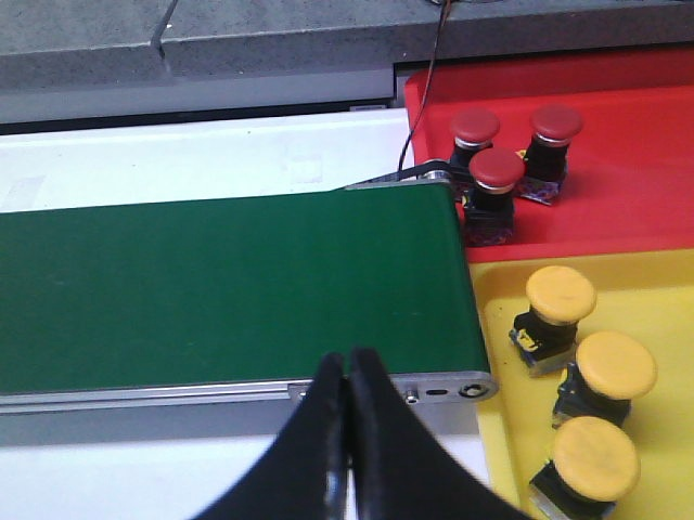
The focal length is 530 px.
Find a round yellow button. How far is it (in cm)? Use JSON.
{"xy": [618, 367], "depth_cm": 27.4}
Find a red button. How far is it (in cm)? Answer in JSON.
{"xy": [555, 121], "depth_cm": 40.3}
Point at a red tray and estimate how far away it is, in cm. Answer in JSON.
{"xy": [625, 200], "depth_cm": 44.8}
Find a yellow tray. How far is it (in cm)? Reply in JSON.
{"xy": [644, 287], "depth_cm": 39.0}
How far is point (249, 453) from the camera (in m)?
0.340
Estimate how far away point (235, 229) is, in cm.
37.1
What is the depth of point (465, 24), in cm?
48.5
